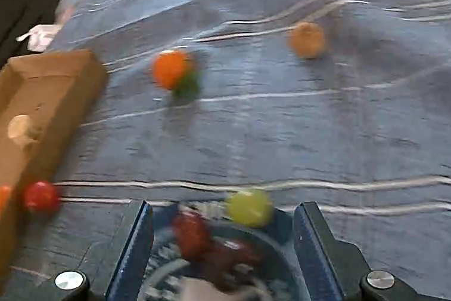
true width of the green grape seen at (249, 206): 2.7 centimetres
the green grape seen at (249, 206) distance from lens: 19.6 centimetres
